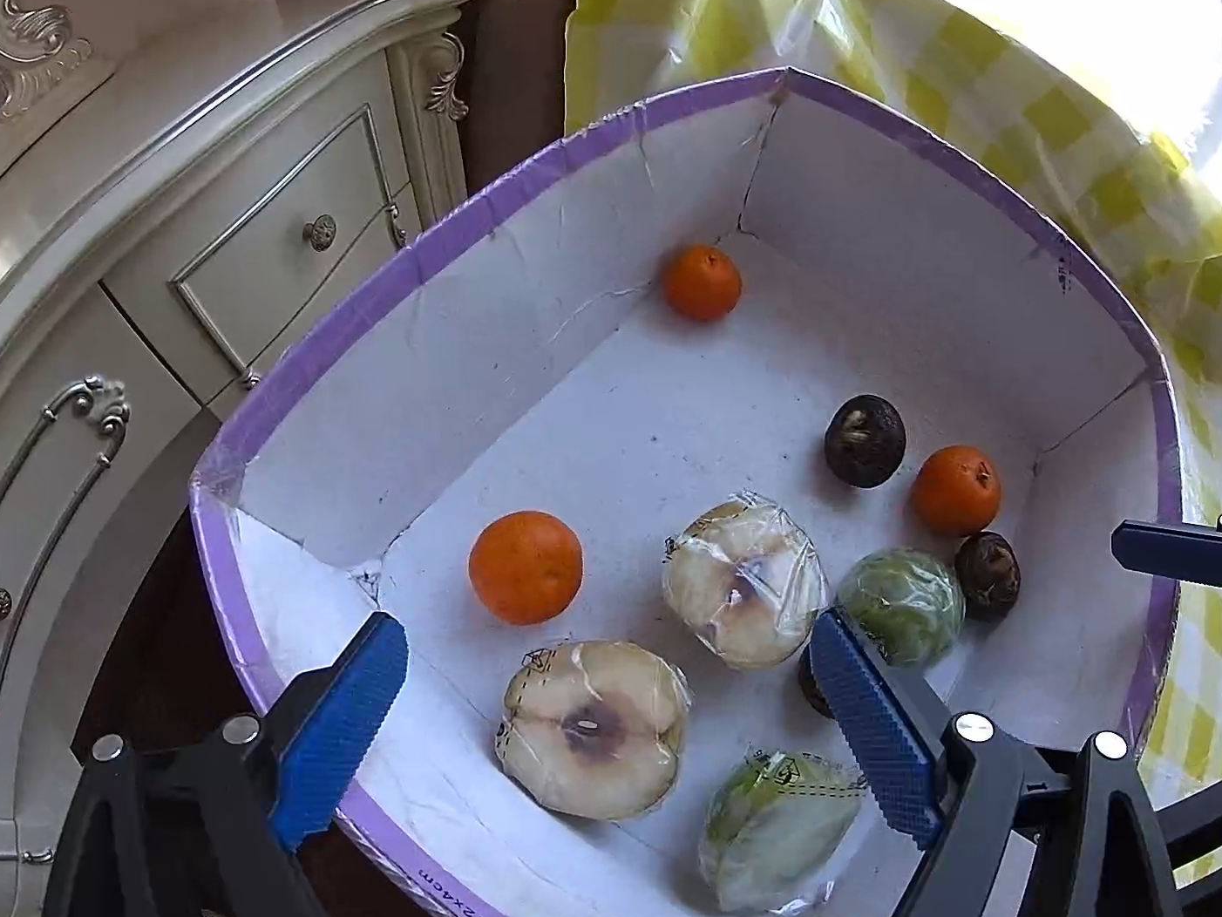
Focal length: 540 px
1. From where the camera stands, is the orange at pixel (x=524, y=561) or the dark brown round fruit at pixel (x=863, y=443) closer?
the orange
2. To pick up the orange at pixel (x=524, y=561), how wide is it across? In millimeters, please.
42 millimetres
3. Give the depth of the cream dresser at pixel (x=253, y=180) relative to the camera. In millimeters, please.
252 millimetres
